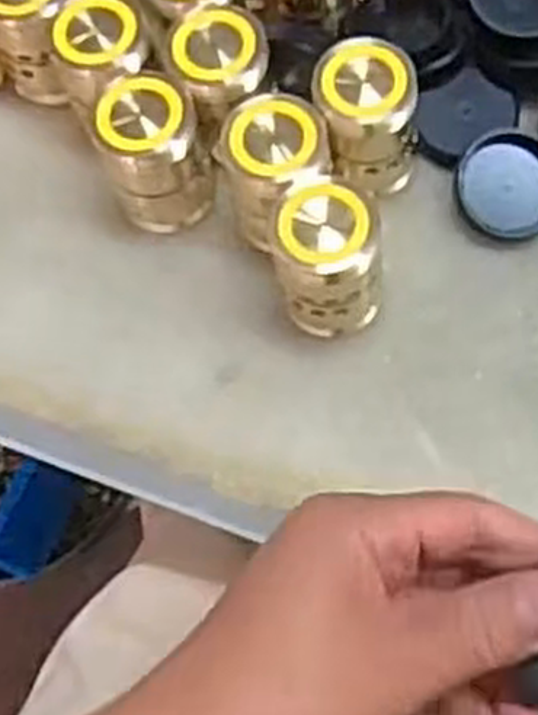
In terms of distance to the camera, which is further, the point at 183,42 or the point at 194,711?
the point at 183,42

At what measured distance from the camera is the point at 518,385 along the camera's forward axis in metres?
0.43

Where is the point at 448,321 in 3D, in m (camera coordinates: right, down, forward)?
(0.069, -0.014, 0.439)

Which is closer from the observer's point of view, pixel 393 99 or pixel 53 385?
pixel 393 99

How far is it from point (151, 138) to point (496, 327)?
14.9 cm

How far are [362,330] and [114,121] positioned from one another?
0.12m

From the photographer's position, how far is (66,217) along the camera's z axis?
1.521 feet

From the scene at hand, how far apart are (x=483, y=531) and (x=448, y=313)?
0.360 ft

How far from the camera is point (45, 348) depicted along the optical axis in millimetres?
454

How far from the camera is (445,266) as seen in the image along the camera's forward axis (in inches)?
17.61

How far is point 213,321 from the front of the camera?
0.45 metres

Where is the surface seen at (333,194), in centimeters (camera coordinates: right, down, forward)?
(2.2, -5.6, 38.7)

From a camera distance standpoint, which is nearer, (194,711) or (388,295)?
(194,711)

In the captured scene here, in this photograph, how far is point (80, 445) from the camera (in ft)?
1.46

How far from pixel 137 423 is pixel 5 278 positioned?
0.258 ft

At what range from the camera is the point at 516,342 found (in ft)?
1.42

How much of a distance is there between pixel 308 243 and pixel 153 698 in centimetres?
15.7

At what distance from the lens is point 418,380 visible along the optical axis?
43.4 centimetres

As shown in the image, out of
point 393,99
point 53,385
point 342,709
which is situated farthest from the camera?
point 53,385

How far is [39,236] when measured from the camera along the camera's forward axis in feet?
1.51

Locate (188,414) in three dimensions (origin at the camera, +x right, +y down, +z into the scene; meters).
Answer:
(-0.030, 0.021, 0.443)

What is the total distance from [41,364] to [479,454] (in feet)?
0.56

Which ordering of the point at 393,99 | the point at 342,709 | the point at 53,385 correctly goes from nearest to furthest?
the point at 342,709 < the point at 393,99 < the point at 53,385
